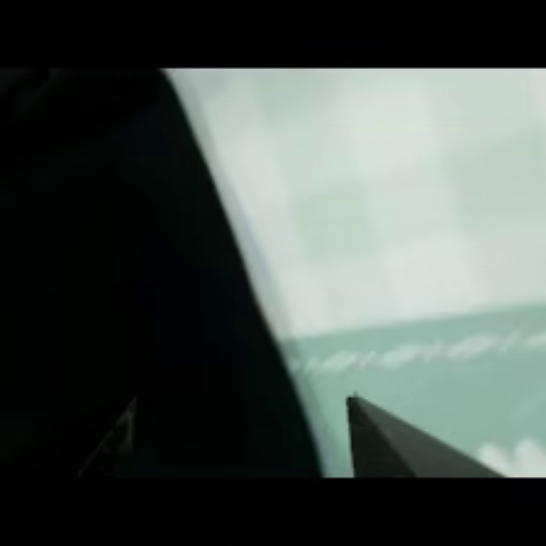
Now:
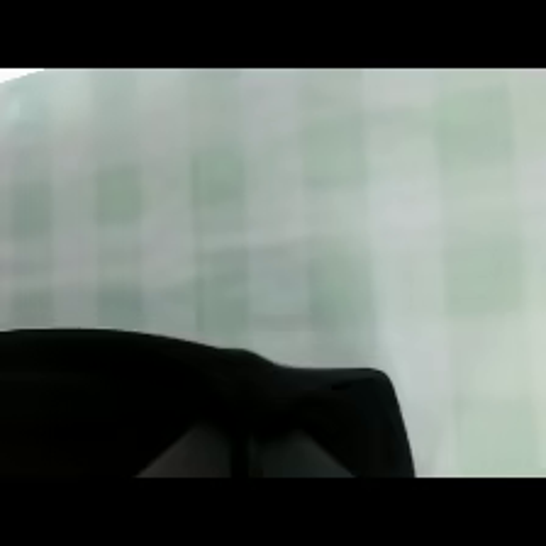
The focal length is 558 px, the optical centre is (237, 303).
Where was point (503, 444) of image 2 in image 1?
[355, 221]
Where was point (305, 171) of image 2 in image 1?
out of view
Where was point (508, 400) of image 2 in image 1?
[351, 175]
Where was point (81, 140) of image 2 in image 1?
out of view
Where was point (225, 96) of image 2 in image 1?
out of view
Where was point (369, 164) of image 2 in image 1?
out of view
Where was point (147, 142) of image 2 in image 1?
out of view
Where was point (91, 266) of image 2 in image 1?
out of view
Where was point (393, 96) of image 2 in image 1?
out of view
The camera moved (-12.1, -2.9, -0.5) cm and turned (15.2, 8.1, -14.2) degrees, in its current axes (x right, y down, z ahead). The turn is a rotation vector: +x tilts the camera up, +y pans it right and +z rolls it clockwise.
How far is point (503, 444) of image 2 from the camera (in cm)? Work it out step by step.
Match in image 1: (355, 221)
Lens distortion: small
Corrected for the turn = (355, 221) rotated by (-15.2, -8.1, 14.2) degrees = (273, 390)
Parallax in x = 273 - 503 = -230 px
Pixels from centre = 273 - 237 = 36 px
Depth = (focal length × move right - pixels from centre × move ahead) / parallax = (558 × (-12.1) - 36 × (-0.5)) / (-230) = (-6751.8 - (-18)) / (-230) = -6733.8 / (-230) = 29.3 cm
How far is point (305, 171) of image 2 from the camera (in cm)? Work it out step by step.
Match in image 1: out of view, so can't triangulate
Depth by eye ≈ 33.8 cm
